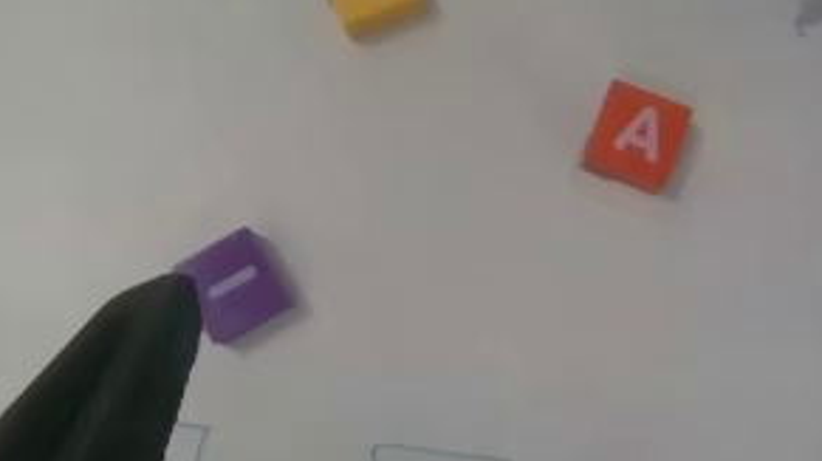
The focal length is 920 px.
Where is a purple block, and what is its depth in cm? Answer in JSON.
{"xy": [241, 295], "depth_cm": 31.1}
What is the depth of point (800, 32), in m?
0.336
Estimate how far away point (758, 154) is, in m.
0.334
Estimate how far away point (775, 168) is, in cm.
33.4
